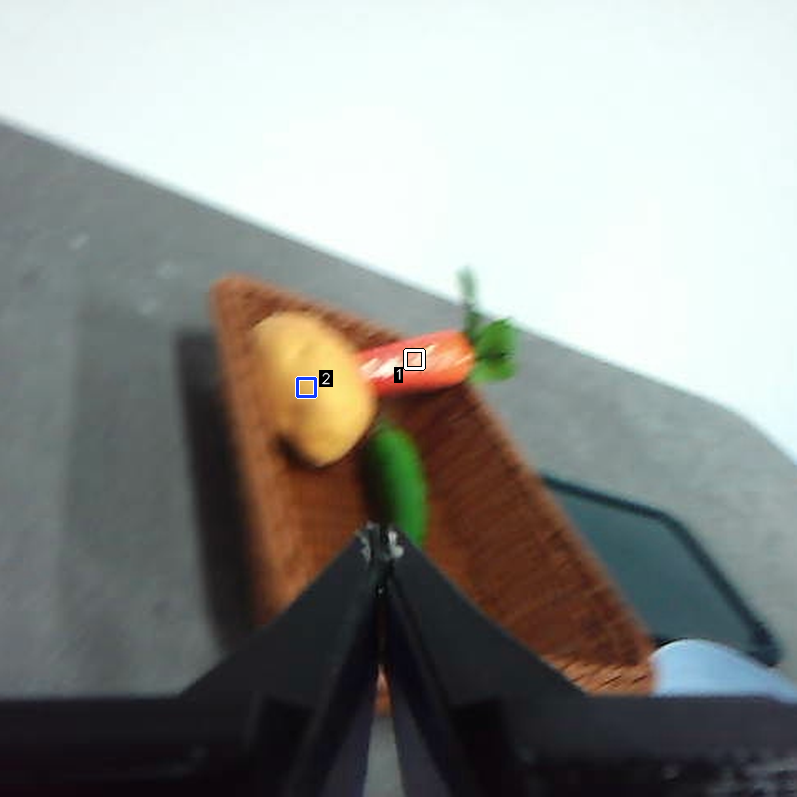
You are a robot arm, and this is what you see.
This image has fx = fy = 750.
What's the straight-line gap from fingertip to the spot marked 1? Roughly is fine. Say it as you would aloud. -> Thirty-seven centimetres.
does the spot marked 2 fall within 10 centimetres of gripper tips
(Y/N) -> N.
